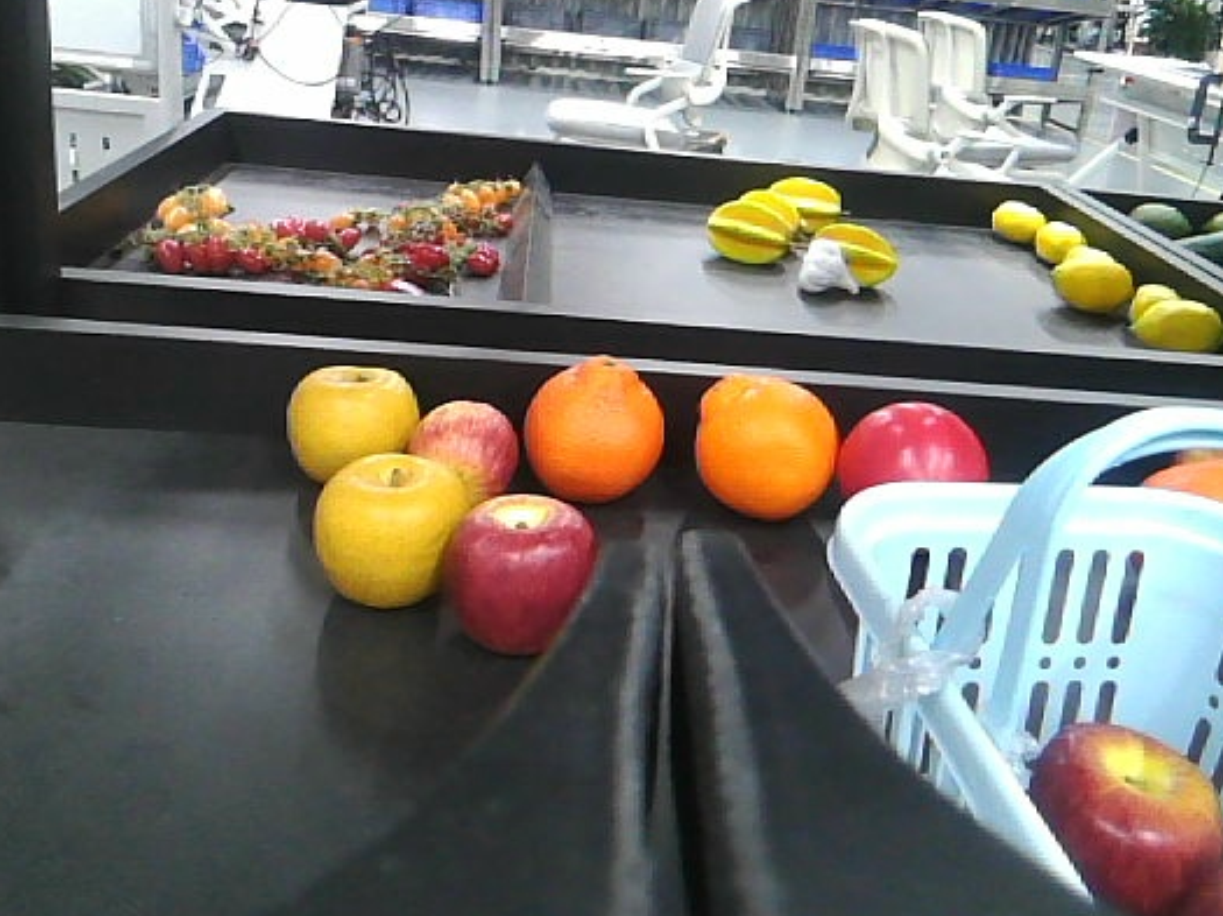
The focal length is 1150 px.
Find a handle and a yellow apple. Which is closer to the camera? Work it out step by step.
Handle: at (1165, 427), depth ≈ 31.2 cm
Yellow apple: at (352, 411), depth ≈ 70.6 cm
Comparison: 31.2 < 70.6
Answer: handle
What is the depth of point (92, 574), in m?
0.613
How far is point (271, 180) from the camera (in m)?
1.451
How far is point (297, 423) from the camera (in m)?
0.712
